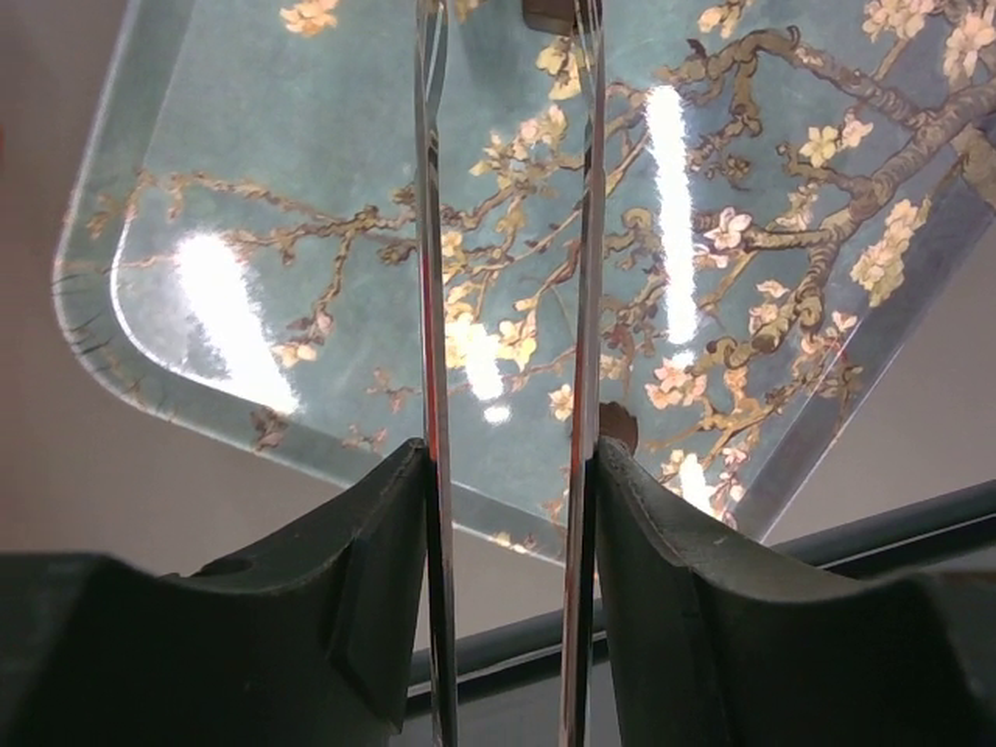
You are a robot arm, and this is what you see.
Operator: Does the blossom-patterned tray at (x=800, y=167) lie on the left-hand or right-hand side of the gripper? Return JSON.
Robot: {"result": "right"}
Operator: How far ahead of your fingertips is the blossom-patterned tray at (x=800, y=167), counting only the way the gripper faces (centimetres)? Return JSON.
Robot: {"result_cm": 13.4}
